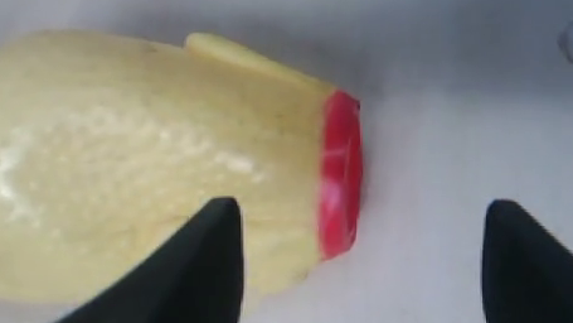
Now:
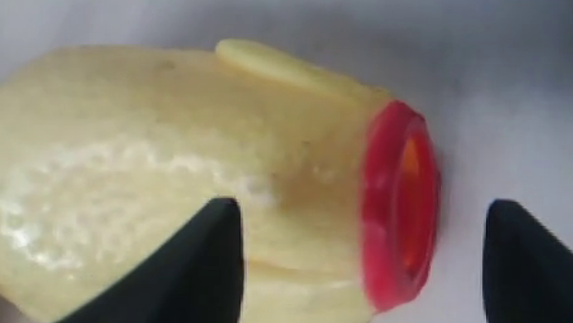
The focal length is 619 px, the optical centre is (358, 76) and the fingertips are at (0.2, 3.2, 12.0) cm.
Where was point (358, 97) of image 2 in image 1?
[311, 84]
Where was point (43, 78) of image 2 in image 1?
[39, 51]
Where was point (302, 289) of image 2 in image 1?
[270, 238]
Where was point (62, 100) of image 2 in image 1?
[62, 70]
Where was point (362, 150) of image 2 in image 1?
[320, 124]
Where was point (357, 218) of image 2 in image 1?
[317, 179]
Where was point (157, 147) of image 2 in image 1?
[153, 114]
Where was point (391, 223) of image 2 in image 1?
[343, 186]
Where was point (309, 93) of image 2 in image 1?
[272, 79]
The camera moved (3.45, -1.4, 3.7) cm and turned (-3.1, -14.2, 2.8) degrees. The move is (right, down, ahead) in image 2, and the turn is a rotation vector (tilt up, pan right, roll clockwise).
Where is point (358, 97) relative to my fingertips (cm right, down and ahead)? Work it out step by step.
Match in image 1: (311, 84)
Lens distortion: small
Corrected for the turn = (311, 84) rotated by (3.1, 14.2, -2.8) degrees = (465, 49)
Disparity in x = 465 − 358 = 107 px
Pixels from centre = 465 − 358 = 107 px
Depth = (focal length × move right − pixels from centre × move ahead) ÷ disparity = (619 × 3.45 − 107 × 3.7) ÷ 107 = (2135.55 − 395.9) ÷ 107 = 1739.65 ÷ 107 = 16.3 cm
Right of the camera = (x − centre x) × depth ÷ focal length = (358 − 358) × 16.3 ÷ 619 = 0.0 cm
Down from the camera = (y − centre y) × depth ÷ focal length = (97 − 76) × 16.3 ÷ 619 = 0.6 cm
Offset = (right, down, depth) − fingertips = (0.0, 0.6, 16.3) − (0.2, 3.2, 12.0) = (-0.2, -2.6, 4.3) cm
Between the fingers? no
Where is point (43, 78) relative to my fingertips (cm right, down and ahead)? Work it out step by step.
Match in image 1: (39, 51)
Lens distortion: small
Corrected for the turn = (39, 51) rotated by (3.1, 14.2, -2.8) degrees = (212, 32)
Disparity in x = 212 − 43 = 169 px
Pixels from centre = 212 − 358 = -146 px
Depth = (focal length × move right − pixels from centre × move ahead) ÷ disparity = (619 × 3.45 − (-146) × 3.7) ÷ 169 = (2135.55 − (-540.2)) ÷ 169 = 2675.75 ÷ 169 = 15.8 cm
Right of the camera = (x − centre x) × depth ÷ focal length = (43 − 358) × 15.8 ÷ 619 = -8.0 cm
Down from the camera = (y − centre y) × depth ÷ focal length = (78 − 76) × 15.8 ÷ 619 = 0.1 cm
Offset = (right, down, depth) − fingertips = (-8.0, 0.1, 15.8) − (0.2, 3.2, 12.0) = (-8.2, -3.1, 3.8) cm
Between the fingers? no
